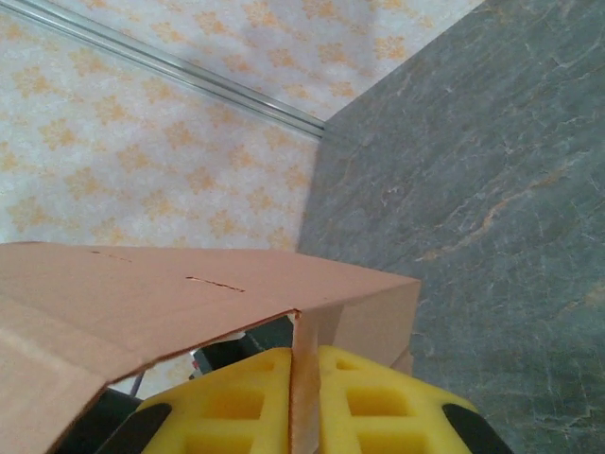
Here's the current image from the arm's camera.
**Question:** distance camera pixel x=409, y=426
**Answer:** 5.8 centimeters

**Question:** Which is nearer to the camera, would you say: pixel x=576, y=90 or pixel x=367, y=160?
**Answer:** pixel x=576, y=90

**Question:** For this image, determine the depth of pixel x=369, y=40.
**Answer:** 54.2 centimeters

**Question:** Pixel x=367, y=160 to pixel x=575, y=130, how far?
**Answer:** 31.8 centimeters

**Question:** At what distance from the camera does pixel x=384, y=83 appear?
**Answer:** 60.9 centimeters

